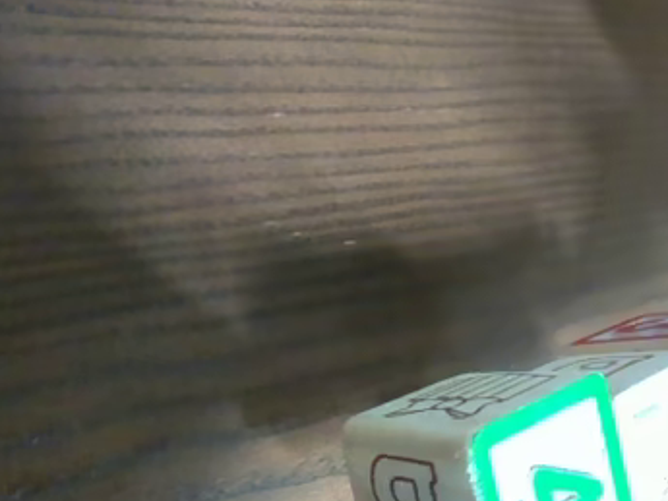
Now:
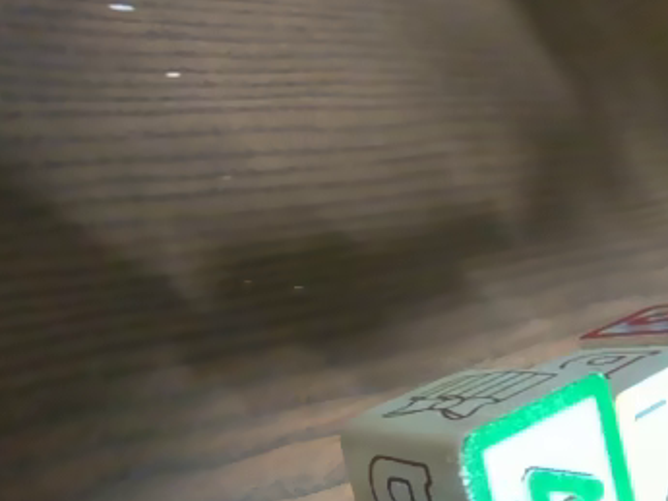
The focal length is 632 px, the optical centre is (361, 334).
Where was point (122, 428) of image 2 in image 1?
[159, 393]
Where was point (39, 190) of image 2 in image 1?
[68, 120]
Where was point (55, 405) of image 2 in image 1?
[84, 365]
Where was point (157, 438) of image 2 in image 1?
[197, 405]
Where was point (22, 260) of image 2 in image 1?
[48, 199]
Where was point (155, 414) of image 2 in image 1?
[195, 379]
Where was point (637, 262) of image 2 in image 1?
out of view
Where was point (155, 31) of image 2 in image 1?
out of view
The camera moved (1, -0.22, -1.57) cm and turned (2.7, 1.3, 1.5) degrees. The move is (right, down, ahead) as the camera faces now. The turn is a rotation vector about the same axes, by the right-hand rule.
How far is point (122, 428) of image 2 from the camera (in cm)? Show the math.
Match in image 1: (159, 393)
Lens distortion: small
Without the rotation = (159, 393) rotated by (-2.7, -1.3, -1.5) degrees = (144, 429)
Parallax in x = 144 - 122 = 22 px
Pixels from centre = 144 - 361 = -217 px
Depth = (focal length × move right - pixels from centre × move ahead) / parallax = (632 × 1 - (-217) × (-1.57)) / 22 = (632 - 340.69) / 22 = 291.31 / 22 = 13.2 cm
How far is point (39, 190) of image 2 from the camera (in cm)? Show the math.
Match in image 1: (68, 120)
Lens distortion: small
Without the rotation = (68, 120) rotated by (-2.7, -1.3, -1.5) degrees = (50, 158)
Parallax in y = 158 - 190 = -32 px
Pixels from centre = 158 - 334 = -176 px
Depth = (focal length × move down - pixels from centre × move ahead) / parallax = (632 × (-0.22) - (-176) × (-1.57)) / (-32) = (-139.04 - 276.32) / (-32) = -415.36 / (-32) = 13.0 cm
